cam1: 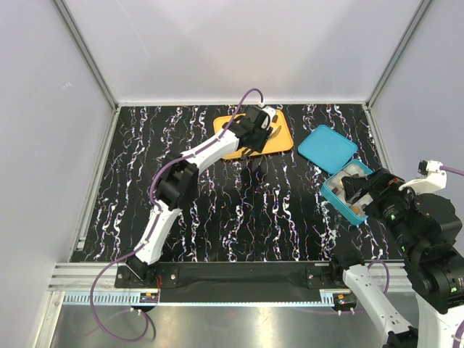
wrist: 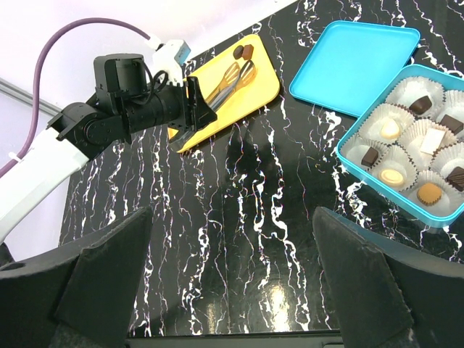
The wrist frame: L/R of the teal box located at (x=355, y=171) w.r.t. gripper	right
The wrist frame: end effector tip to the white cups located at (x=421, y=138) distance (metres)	0.408
